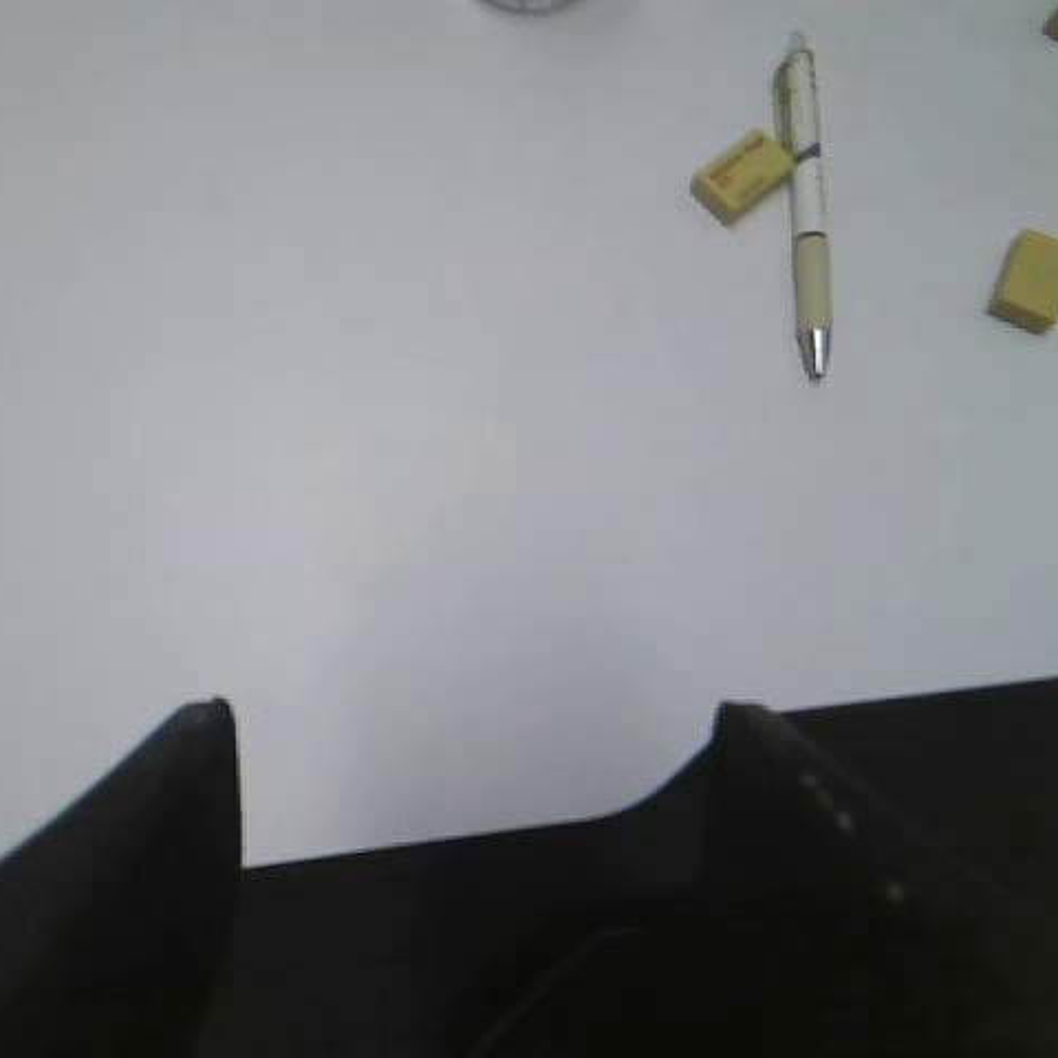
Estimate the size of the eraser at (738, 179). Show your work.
True size ~ 3.6 cm
Edges: (706, 205), (780, 146)
Apparent size = sqrt((780 - 706)**2 + (205 - 146)**2) = 95 px
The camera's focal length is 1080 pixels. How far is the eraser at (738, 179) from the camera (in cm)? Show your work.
Depth = focal length * true size / apparent size = 1080 * 3.6 / 95 = 40.9 cm
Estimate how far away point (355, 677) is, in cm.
34.0
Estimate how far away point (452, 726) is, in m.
0.336
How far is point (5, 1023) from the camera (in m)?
0.064
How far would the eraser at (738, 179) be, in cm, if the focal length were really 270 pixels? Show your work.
Depth = focal length * true size / apparent size = 270 * 3.6 / 95 = 10.2 cm
